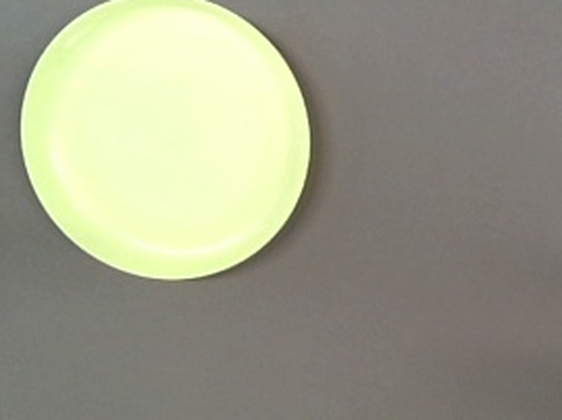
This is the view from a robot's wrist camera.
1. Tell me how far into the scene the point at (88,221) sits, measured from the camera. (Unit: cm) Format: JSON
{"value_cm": 55.6}
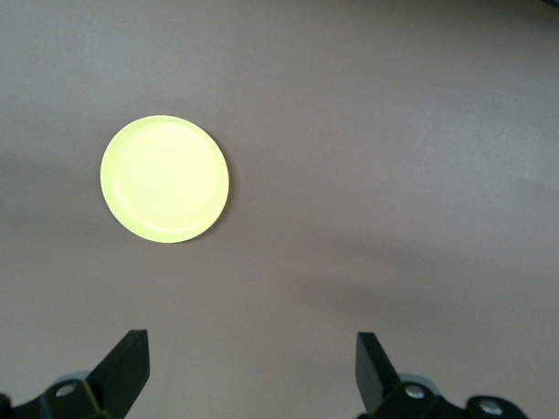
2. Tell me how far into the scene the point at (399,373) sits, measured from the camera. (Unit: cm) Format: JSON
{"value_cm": 57.5}
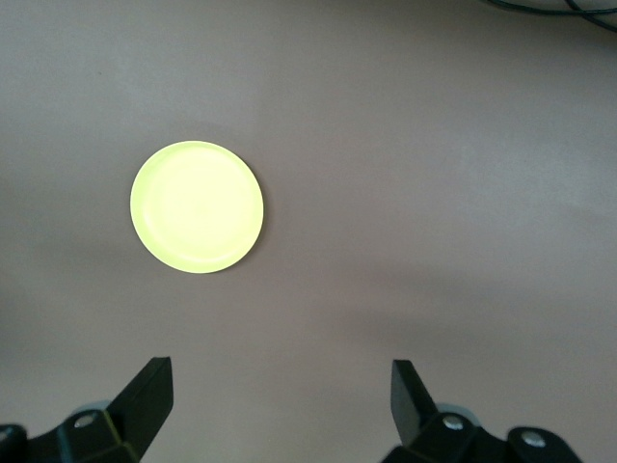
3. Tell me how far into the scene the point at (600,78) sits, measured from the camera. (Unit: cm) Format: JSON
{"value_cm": 50.5}
